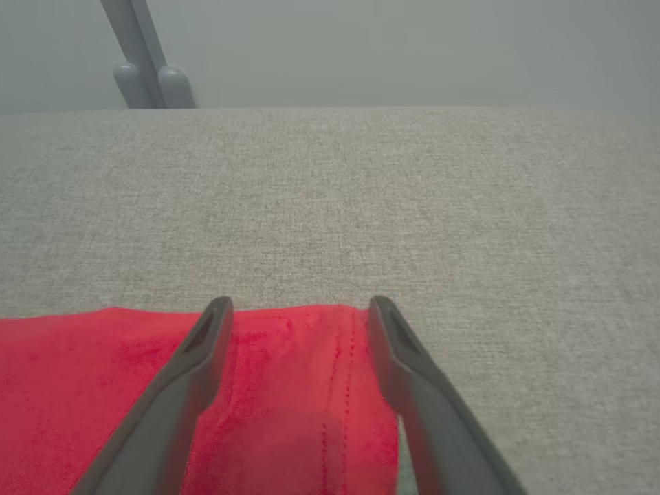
1. Along the viewing direction, how far away is pixel 606,98? Use millimetres.
About 474mm from the camera.
2. Distance of the post @ 150,75 relative to pixel 524,207? Use millimetres.
I'd say 497mm.
3. Estimate the true distance between pixel 532,210 and pixel 606,98. Use millimetres.
Around 433mm.
4. please estimate depth for the post @ 150,75
Use millimetres.
Around 460mm.
5. Pixel 532,210 or pixel 361,254, which one's closer?
Pixel 361,254.
6. What's the z-distance of pixel 509,180 from the camera? Use millimetres.
It's 183mm away.
7. Straight-line distance, pixel 336,95 to pixel 67,76? Use millimetres.
Straight line: 377mm.
8. How far does pixel 336,95 lie from the point of view of this shot? Use millimetres.
About 475mm from the camera.
